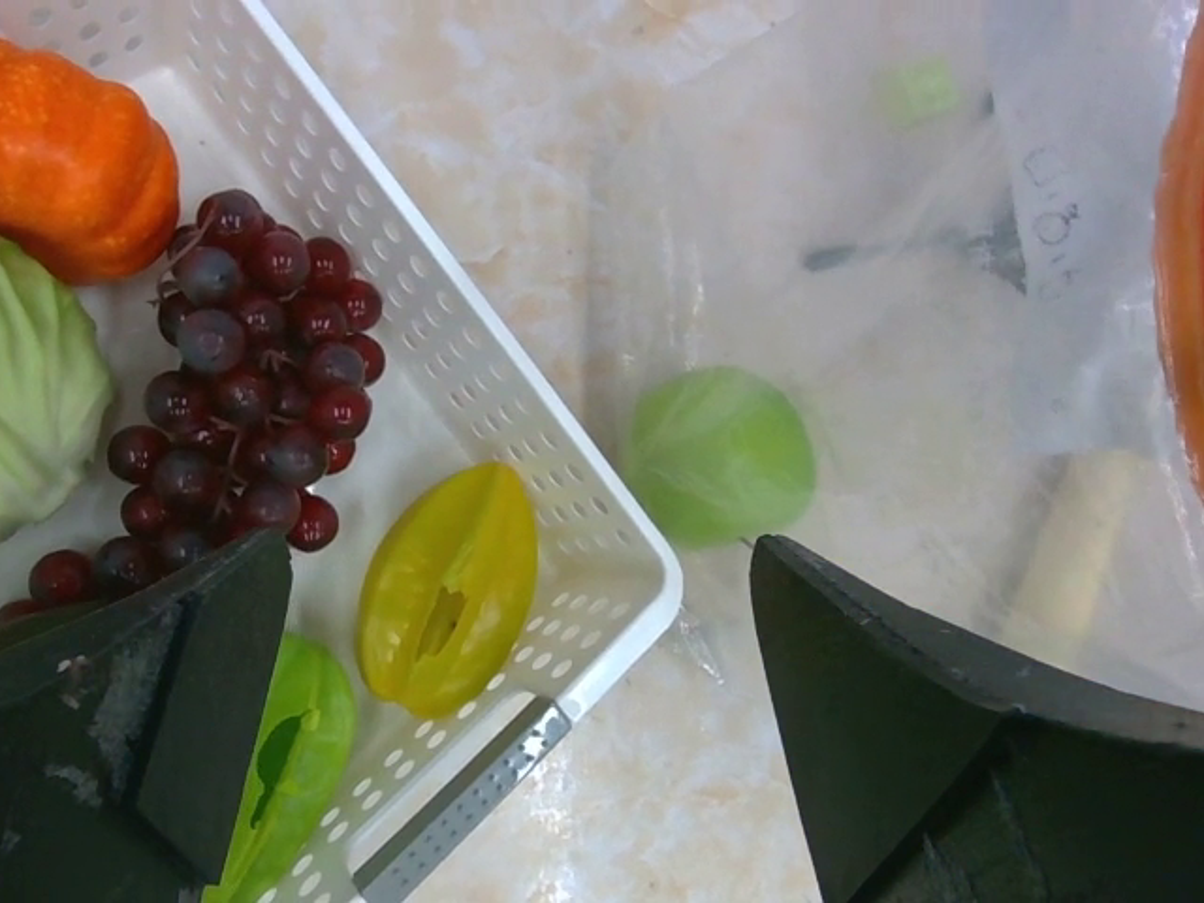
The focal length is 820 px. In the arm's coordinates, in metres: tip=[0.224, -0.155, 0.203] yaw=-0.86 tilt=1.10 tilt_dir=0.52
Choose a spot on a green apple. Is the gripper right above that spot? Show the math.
Green apple: pixel (719, 471)
Spot straight below the gripper: (358, 583)
Error right in the image ~ 0.131 m
Error up in the image ~ 0.045 m
Image right, in the arm's axes = (cos(yaw), sin(yaw)) = (cos(-0.86), sin(-0.86)) = (0.652, -0.758)
Image up, in the arm's axes = (-sin(yaw), cos(yaw)) = (0.758, 0.652)
Move = error right * image right + error up * image up = 0.131 * (0.652, -0.758) + 0.045 * (0.758, 0.652) = (0.120, -0.070) m
Target = tip + move = (0.224, -0.155) + (0.120, -0.070) = (0.344, -0.225) m
Distance to move = sqrt(0.120**2 + (-0.070)**2) = 0.139 m
Lined up (within 0.02 m)? 0.139 >= 0.02, so no
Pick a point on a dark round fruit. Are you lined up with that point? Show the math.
Dark round fruit: pixel (138, 446)
Spot straight below the gripper: (358, 583)
Error right in the image ~ -0.077 m
Error up in the image ~ 0.042 m
Image right, in the arm's axes = (cos(yaw), sin(yaw)) = (cos(-0.86), sin(-0.86)) = (0.652, -0.758)
Image up, in the arm's axes = (-sin(yaw), cos(yaw)) = (0.758, 0.652)
Move = error right * image right + error up * image up = -0.077 * (0.652, -0.758) + 0.042 * (0.758, 0.652) = (-0.018, 0.086) m
Target = tip + move = (0.224, -0.155) + (-0.018, 0.086) = (0.206, -0.069) m
Distance to move = sqrt((-0.018)**2 + 0.086**2) = 0.088 m
Lined up (within 0.02 m)? 0.088 >= 0.02, so no
